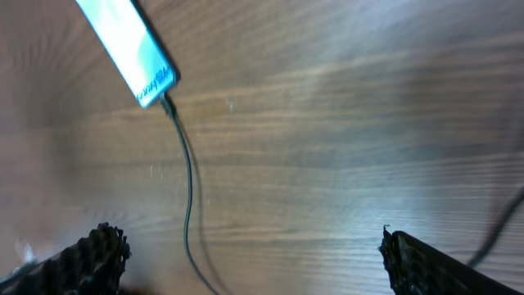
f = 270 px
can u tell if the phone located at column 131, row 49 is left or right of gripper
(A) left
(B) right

(A) left

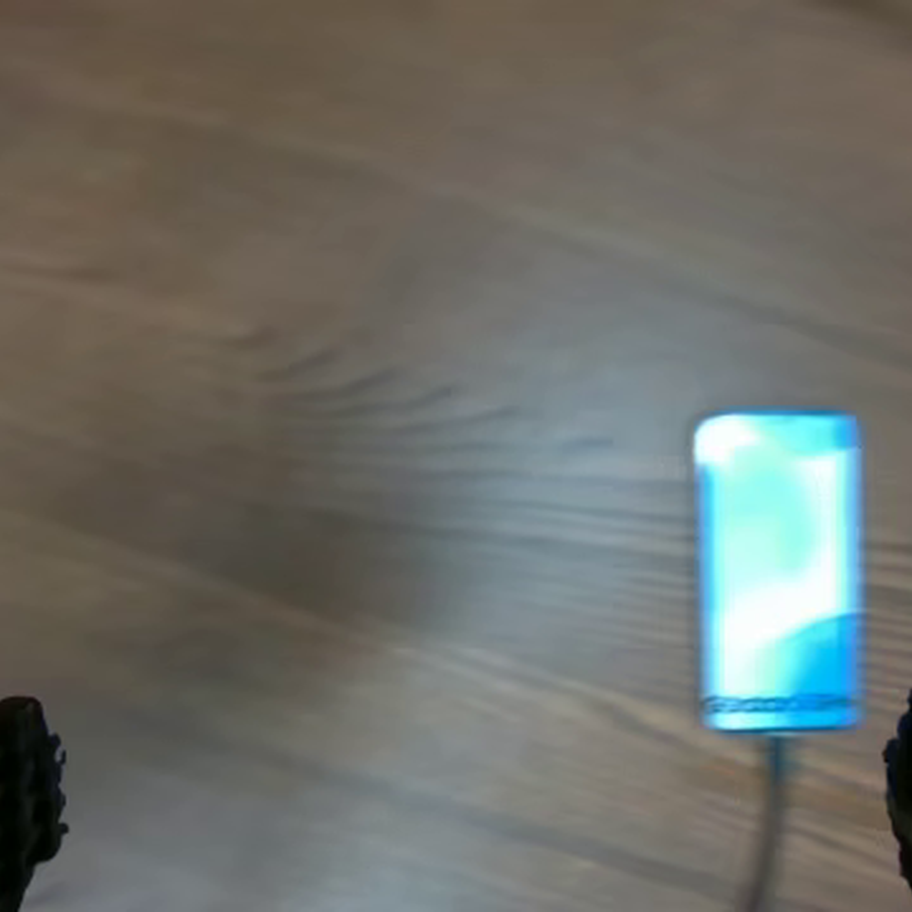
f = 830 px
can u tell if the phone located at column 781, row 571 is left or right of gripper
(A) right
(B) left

(A) right

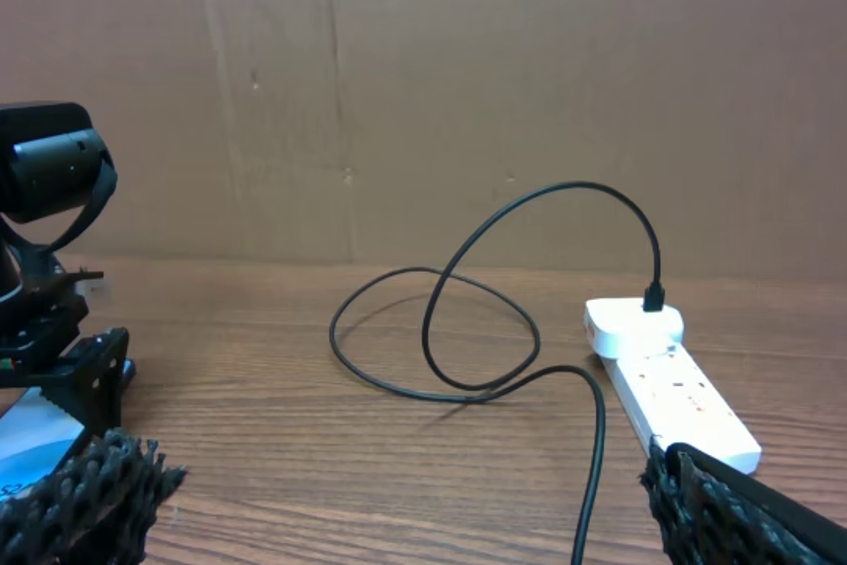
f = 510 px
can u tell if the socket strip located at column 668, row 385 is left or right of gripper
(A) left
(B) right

(B) right

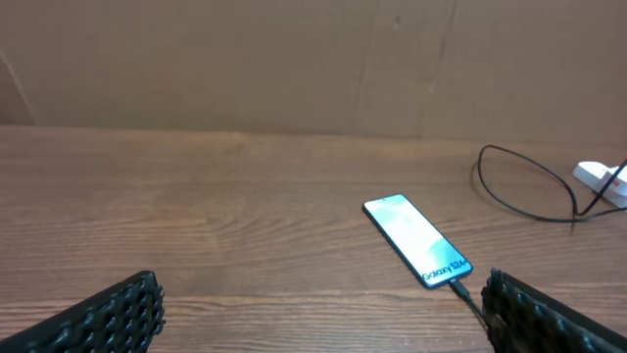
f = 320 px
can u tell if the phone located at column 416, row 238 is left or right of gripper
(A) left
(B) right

(B) right

